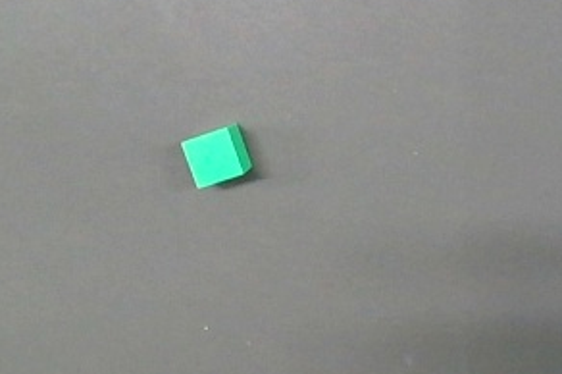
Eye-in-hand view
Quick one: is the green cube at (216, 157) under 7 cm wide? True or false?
true
